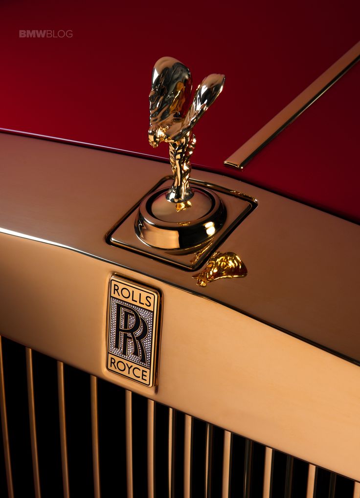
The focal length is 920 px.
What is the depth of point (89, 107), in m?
0.710
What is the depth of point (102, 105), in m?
0.707
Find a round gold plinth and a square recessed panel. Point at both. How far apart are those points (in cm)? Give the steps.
Round gold plinth: at (179, 219), depth ≈ 56.2 cm
Square recessed panel: at (193, 254), depth ≈ 55.5 cm
Gap across the image ≈ 2.3 cm
Depth gap = 56.2 - 55.5 = 0.7 cm
Total distance = √(gap across the image² + depth gap²) = √(2.3² + 0.7²) = 2.4 cm
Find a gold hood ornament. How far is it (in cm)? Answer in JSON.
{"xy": [176, 127], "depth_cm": 54.6}
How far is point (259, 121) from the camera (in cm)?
67.5
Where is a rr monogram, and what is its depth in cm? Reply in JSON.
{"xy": [130, 331], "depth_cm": 55.9}
